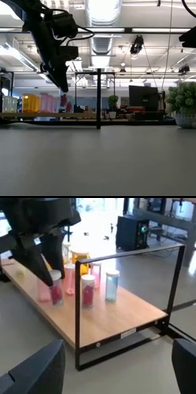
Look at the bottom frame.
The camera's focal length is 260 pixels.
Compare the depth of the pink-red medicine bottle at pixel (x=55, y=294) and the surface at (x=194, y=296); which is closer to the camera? the pink-red medicine bottle at pixel (x=55, y=294)
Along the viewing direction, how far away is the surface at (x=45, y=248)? 0.44 metres
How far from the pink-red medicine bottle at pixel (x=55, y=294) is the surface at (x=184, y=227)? 3.19 metres
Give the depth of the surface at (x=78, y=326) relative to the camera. 0.37 metres
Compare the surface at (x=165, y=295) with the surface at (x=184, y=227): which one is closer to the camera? the surface at (x=165, y=295)
